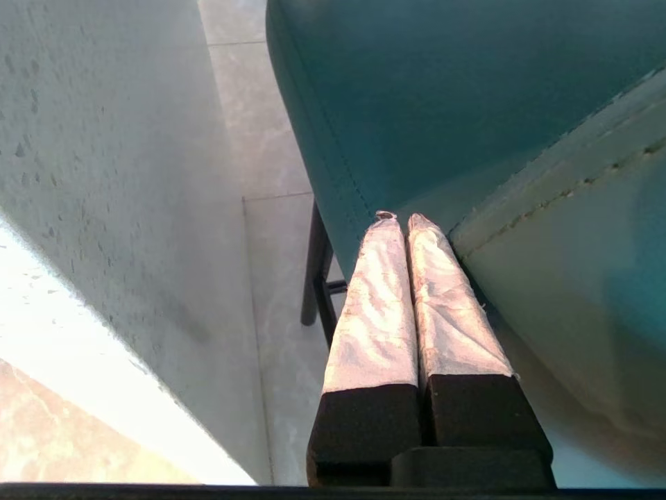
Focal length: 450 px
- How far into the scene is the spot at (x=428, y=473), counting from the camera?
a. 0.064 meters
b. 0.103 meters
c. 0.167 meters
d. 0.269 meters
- a
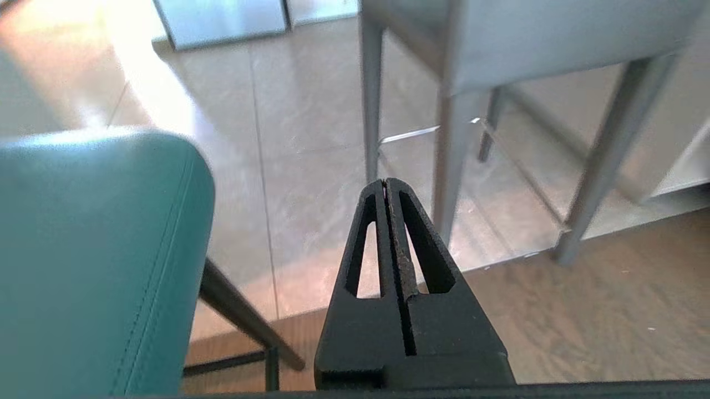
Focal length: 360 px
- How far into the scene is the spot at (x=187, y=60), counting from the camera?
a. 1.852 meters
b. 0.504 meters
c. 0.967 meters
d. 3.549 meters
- a
